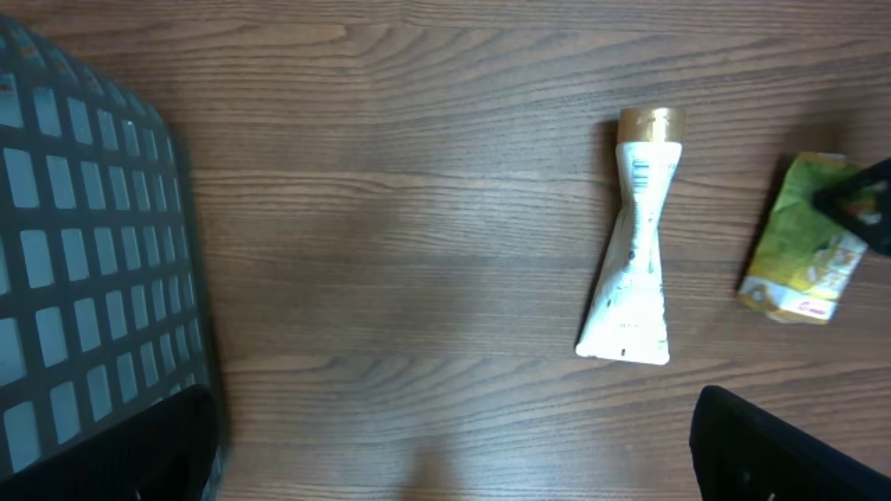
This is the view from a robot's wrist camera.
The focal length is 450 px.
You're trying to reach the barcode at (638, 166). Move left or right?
right
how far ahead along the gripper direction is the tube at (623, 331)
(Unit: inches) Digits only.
9.4
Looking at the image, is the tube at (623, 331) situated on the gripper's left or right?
right
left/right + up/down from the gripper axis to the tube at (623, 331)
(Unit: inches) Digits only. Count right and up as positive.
5.8, -6.0
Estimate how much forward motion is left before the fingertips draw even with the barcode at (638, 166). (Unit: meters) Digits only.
0.262
